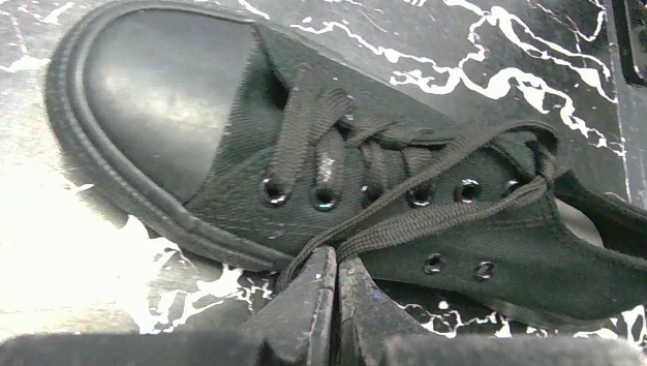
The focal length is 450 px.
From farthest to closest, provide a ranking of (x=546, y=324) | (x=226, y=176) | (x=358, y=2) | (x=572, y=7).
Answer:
(x=572, y=7) > (x=358, y=2) > (x=546, y=324) > (x=226, y=176)

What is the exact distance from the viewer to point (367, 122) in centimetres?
14.5

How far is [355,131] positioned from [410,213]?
3.2 cm

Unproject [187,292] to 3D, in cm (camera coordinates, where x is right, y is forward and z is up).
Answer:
(-4.7, 15.7, -3.8)

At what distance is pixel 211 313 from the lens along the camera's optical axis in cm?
15.8

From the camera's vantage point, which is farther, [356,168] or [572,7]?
[572,7]

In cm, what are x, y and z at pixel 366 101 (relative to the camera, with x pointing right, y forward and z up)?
(1.5, 15.4, 2.8)

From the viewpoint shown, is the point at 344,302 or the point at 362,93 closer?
the point at 344,302

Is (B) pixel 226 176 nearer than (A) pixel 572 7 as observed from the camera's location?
Yes

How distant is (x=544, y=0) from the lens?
0.952 feet

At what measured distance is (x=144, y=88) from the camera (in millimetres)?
124

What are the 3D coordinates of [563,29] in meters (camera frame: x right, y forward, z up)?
(0.159, 0.290, 0.101)

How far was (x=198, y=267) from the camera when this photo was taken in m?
0.161

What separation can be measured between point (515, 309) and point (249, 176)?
0.139 meters

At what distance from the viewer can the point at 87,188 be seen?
15.4 centimetres

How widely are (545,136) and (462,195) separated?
3.4 cm

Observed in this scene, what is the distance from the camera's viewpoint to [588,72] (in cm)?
29.0

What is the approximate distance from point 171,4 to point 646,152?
1.014 feet

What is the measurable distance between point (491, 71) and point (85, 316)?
0.228 m

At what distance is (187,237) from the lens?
14.0 centimetres

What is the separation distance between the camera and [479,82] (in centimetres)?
24.5

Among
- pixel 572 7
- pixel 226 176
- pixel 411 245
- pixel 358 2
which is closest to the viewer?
pixel 226 176

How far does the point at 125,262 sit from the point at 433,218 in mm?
104
